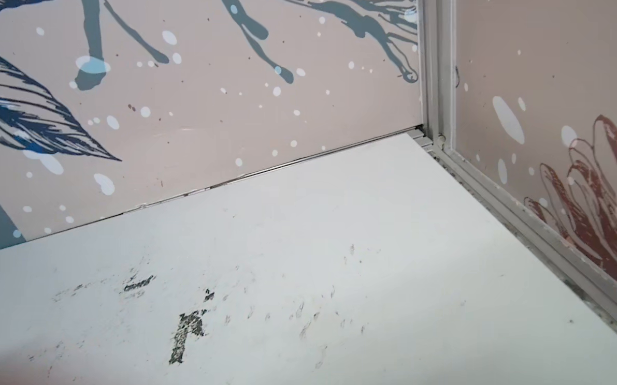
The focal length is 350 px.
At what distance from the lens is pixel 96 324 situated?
32.0 centimetres

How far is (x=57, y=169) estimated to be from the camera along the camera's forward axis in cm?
48.5

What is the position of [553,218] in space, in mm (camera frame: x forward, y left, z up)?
(327, -258, -24)

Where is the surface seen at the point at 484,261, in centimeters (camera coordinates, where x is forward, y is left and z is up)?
(26.4, -14.6, -5.3)

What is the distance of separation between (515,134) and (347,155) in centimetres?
20.6

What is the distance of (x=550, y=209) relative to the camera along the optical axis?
329 mm

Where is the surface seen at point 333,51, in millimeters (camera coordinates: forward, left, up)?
(470, -36, 166)

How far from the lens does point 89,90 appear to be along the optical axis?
0.458m

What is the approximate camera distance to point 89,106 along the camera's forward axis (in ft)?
1.524

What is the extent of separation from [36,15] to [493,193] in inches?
20.75

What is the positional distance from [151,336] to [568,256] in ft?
1.255

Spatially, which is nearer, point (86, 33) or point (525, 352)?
point (525, 352)

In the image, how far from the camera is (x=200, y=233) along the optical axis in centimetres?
39.5

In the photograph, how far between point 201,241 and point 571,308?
338mm

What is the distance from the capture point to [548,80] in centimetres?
29.8

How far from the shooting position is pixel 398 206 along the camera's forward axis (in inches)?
13.86

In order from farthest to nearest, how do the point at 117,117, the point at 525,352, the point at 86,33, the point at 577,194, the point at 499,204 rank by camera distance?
the point at 117,117, the point at 86,33, the point at 499,204, the point at 577,194, the point at 525,352

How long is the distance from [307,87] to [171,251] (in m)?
0.252

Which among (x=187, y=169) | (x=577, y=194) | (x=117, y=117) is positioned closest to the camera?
(x=577, y=194)

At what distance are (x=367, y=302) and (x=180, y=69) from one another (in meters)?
0.345

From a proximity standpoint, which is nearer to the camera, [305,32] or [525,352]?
[525,352]

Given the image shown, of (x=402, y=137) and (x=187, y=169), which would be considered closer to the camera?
(x=402, y=137)

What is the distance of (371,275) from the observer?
0.933 feet
